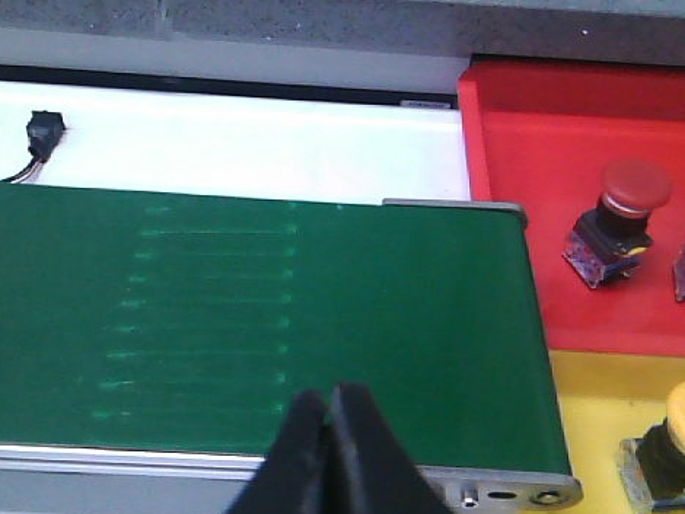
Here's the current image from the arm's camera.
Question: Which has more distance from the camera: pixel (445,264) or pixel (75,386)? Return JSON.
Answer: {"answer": "pixel (445,264)"}

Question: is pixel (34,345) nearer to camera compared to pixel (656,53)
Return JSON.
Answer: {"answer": true}

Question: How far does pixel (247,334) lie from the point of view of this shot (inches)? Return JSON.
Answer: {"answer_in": 13.1}

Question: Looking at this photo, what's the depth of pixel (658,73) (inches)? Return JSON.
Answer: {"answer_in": 20.6}

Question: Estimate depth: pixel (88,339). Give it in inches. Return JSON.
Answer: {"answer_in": 12.8}

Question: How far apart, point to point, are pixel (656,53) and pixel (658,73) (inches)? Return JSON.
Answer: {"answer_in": 0.9}

